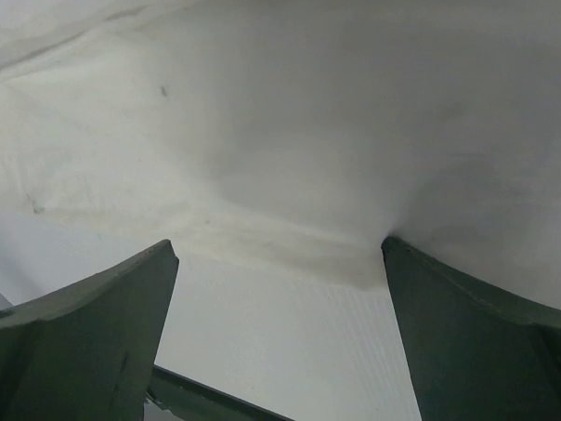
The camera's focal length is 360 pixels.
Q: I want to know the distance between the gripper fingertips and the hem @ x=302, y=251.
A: 3.0 centimetres from the fingertips.
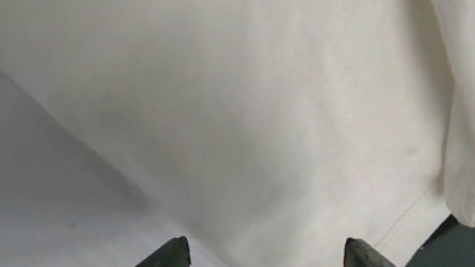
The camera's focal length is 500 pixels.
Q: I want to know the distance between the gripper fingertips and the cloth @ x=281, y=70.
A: 5.2 centimetres from the fingertips.
